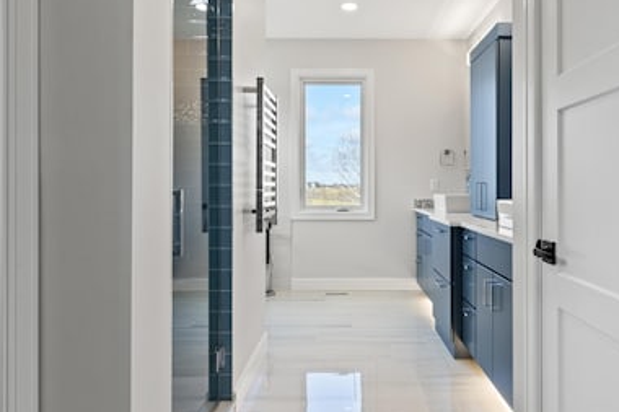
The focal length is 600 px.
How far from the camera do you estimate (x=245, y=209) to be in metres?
3.20

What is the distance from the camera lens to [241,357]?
10.2ft

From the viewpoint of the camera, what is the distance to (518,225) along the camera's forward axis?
6.35 feet

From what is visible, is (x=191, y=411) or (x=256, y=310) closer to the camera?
(x=191, y=411)

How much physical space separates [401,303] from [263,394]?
101 inches

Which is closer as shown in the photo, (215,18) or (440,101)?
(215,18)

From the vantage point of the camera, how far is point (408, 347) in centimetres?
400

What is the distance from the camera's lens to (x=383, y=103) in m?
6.09

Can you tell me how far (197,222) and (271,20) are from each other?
3477mm

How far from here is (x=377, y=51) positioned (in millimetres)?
6092

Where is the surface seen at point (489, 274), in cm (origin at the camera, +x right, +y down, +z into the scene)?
(90, 34, 294)

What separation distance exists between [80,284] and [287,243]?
15.7ft

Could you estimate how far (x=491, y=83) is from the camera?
12.2ft

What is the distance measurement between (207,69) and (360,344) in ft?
7.34

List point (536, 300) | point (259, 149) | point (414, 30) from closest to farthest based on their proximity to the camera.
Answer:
point (536, 300)
point (259, 149)
point (414, 30)

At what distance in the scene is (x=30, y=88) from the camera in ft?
4.37

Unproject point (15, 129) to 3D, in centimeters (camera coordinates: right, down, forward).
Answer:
(-63, -17, 133)

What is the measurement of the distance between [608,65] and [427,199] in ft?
15.6

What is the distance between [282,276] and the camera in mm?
6167

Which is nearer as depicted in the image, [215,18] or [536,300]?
[536,300]

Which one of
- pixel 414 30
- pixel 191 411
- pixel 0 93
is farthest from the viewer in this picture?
pixel 414 30

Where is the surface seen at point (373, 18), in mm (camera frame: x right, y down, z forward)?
(587, -1702, 5351)

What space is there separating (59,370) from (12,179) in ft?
1.45
